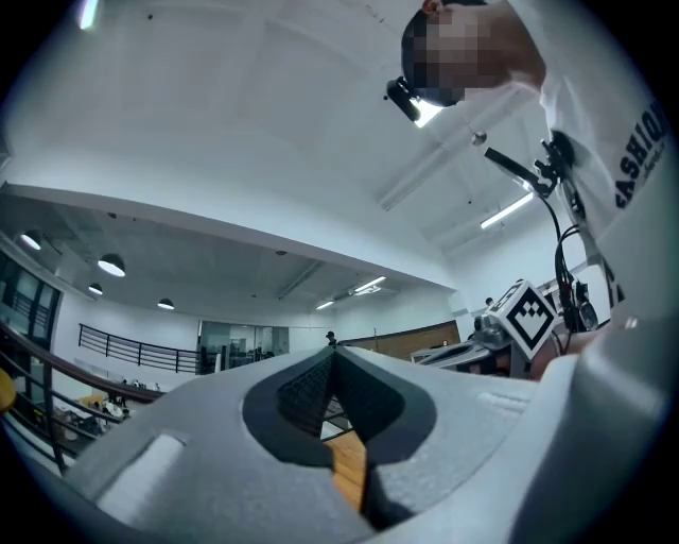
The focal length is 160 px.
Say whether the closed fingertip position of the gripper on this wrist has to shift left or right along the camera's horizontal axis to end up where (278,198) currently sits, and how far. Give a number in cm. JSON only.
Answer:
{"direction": "left", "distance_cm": 59.2}

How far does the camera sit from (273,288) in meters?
5.601

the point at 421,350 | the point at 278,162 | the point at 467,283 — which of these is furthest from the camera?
the point at 421,350

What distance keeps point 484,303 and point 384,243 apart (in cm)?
347.9

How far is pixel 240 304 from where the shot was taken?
17.827ft

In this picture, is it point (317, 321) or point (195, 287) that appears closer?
point (195, 287)

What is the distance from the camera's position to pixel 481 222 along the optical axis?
9.084 ft

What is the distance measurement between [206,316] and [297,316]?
3.526 metres

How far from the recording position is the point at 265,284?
5.263 metres

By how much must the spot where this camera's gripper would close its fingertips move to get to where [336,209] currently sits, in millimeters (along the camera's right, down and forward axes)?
(-2, -831, 1875)

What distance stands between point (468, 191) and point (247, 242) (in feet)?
12.526

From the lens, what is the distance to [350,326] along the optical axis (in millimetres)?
6502

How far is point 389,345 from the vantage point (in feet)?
17.076

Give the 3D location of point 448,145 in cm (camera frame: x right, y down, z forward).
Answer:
(168.3, -189.0, 176.0)

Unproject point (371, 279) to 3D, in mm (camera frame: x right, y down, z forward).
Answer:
(1082, 289, 4826)

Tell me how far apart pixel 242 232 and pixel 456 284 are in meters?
5.047

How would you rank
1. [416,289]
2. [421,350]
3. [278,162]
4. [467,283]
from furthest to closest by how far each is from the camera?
[416,289] > [421,350] > [467,283] > [278,162]

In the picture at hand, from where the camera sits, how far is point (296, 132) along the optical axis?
1.745 meters

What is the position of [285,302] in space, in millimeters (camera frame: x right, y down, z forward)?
(-2112, 1333, 6501)

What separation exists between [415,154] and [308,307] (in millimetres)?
6487

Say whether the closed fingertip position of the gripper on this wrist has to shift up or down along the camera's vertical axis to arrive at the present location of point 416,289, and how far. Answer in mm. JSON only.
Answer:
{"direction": "down", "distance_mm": 573}

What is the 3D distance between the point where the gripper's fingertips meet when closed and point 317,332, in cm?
723.0

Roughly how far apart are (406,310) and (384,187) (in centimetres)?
400.8

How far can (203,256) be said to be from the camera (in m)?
3.479

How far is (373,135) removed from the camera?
1824 millimetres

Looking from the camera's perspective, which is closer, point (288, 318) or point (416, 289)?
point (416, 289)
